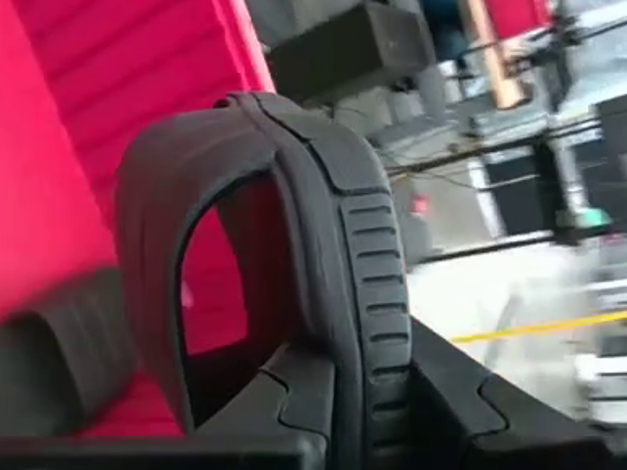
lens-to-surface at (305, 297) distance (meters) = 0.086
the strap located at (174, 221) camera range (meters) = 0.117
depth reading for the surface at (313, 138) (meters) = 0.097
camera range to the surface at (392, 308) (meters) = 0.085
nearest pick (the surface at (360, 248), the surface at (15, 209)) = surface at (360, 248)
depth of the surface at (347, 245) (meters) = 0.089
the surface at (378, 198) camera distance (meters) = 0.091
